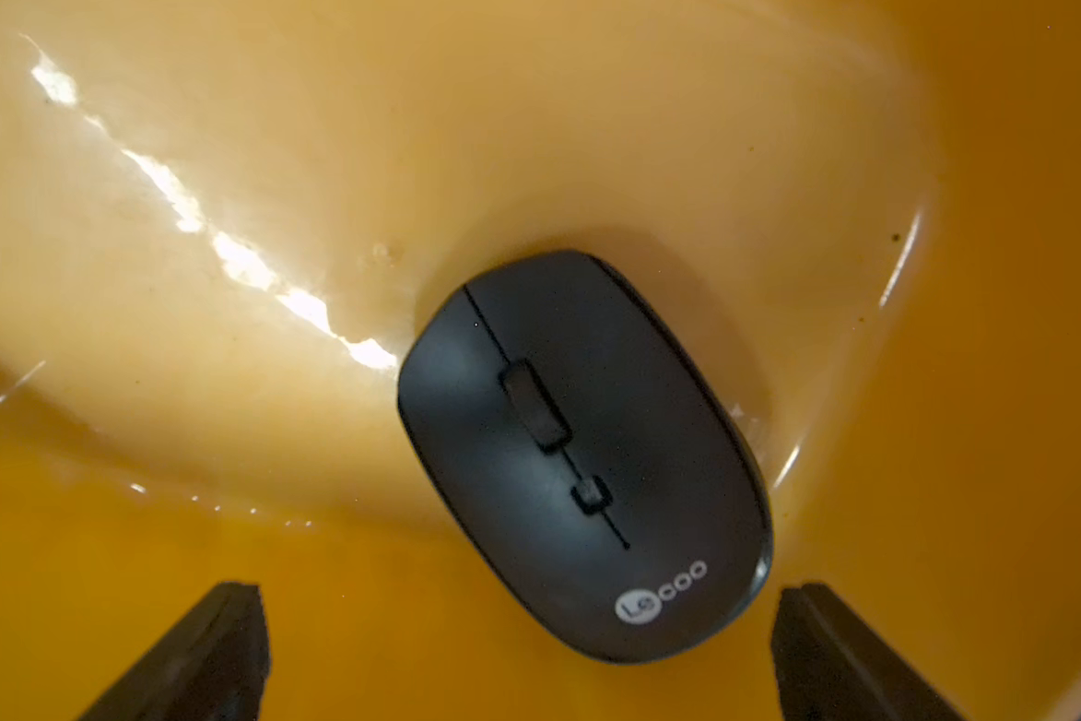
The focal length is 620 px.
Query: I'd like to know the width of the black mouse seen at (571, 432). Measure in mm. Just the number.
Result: 60
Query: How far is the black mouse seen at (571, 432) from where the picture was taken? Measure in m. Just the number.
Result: 0.125
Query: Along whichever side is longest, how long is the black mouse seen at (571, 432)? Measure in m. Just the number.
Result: 0.090
